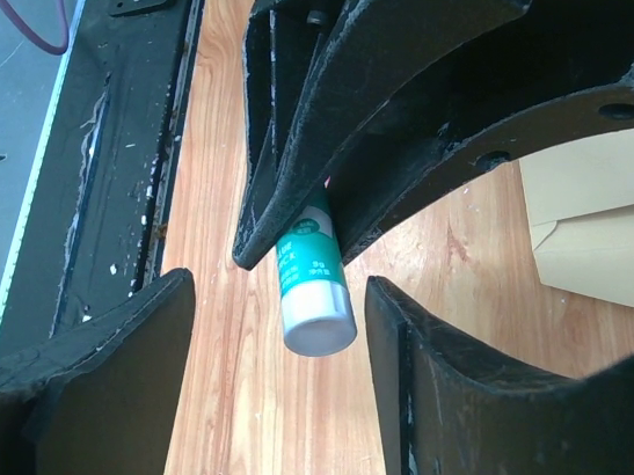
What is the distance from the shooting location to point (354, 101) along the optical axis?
108 millimetres

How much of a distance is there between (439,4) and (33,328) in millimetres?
388

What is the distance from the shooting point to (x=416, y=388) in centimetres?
8.6

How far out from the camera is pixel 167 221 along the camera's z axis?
36.9 centimetres

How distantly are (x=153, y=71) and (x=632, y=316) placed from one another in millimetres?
389

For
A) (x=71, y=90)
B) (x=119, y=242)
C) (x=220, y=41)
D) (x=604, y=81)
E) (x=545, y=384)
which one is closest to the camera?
(x=545, y=384)

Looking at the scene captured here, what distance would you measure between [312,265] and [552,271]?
193 mm

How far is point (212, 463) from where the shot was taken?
0.984 ft

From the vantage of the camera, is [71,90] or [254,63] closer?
[254,63]

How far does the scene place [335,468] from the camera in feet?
0.92

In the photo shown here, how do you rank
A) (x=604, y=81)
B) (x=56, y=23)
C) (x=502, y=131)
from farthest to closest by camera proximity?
(x=56, y=23)
(x=502, y=131)
(x=604, y=81)

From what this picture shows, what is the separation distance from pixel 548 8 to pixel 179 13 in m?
0.41

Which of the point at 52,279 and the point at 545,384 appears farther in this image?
the point at 52,279

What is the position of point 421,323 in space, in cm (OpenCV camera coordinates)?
(2.1, 1.7, 10.1)

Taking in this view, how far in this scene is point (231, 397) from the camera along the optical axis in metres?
0.31

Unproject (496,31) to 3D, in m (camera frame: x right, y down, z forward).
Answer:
(0.041, -0.047, 0.115)

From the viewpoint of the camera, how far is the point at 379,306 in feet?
0.40

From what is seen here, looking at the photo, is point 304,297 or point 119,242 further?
point 119,242

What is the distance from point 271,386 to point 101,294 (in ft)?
0.50

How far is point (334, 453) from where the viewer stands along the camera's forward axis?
282 mm

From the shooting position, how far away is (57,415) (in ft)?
0.21

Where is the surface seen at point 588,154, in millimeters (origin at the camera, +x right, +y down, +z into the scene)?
(156, -48, 291)

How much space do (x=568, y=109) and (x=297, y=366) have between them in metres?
0.24
